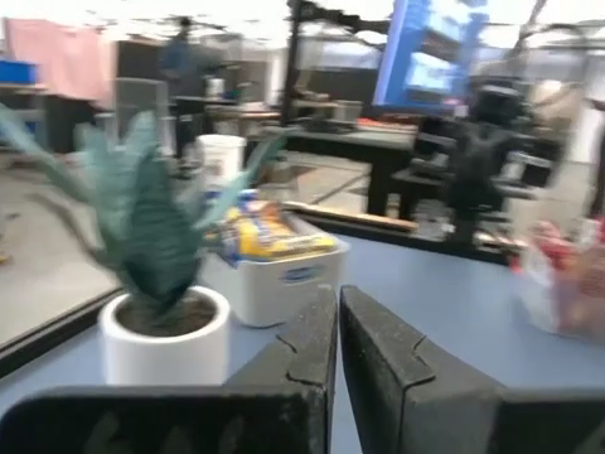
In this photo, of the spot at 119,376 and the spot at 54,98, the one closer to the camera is the spot at 119,376.
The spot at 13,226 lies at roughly 3.06 m from the camera.
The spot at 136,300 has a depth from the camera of 0.30 m.
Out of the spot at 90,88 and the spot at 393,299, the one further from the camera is the spot at 90,88.
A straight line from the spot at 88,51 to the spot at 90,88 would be 0.46 m long.
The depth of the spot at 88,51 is 5.17 m.
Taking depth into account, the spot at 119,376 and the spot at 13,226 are 3.44 m apart.
